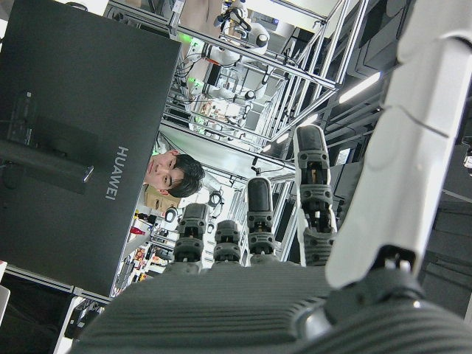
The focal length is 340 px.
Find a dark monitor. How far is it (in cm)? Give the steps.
Location: (96, 74)
Edge pixels: (27, 270), (100, 17)
Apparent size = sqrt((100 - 27)^2 + (270 - 17)^2) = 263 px
Physical size ≈ 49.4 cm
Distance from the camera = focal length * physical size / apparent size = 340 * 49.4 / 263 = 63.9 cm
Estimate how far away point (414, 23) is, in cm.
9.7
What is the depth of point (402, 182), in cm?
8.7
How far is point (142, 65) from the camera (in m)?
0.637
